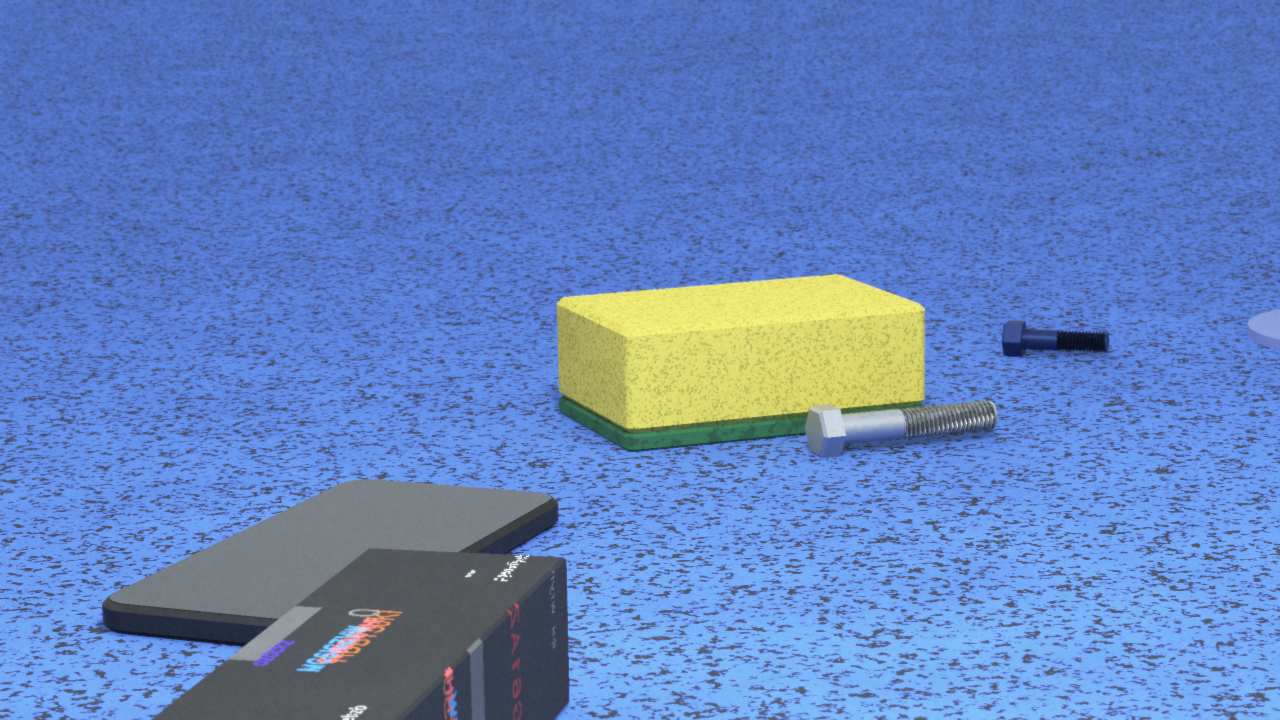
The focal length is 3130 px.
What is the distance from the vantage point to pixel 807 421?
1.013 m

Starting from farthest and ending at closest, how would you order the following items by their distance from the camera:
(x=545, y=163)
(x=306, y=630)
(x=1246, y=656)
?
(x=545, y=163)
(x=1246, y=656)
(x=306, y=630)

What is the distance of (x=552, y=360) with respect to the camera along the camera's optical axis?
1.174 m

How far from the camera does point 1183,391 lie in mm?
1099

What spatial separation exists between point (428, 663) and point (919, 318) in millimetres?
418

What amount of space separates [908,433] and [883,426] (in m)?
0.010

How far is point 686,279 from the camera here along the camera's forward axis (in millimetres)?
1345

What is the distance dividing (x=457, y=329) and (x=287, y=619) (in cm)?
54.7

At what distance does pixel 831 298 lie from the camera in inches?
41.83

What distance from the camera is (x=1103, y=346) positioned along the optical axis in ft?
3.788

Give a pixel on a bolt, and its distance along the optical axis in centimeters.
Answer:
[1049, 340], 116.0 centimeters

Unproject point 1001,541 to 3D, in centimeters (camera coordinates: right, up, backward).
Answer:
(10.4, -5.2, -89.9)

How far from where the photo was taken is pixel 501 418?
1075mm

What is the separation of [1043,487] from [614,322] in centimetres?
15.6

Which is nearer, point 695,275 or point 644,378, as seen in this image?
point 644,378

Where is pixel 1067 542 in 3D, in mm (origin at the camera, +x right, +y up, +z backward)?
(122, -52, -897)

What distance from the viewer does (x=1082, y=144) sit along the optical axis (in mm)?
1764

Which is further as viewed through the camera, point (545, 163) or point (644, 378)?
point (545, 163)
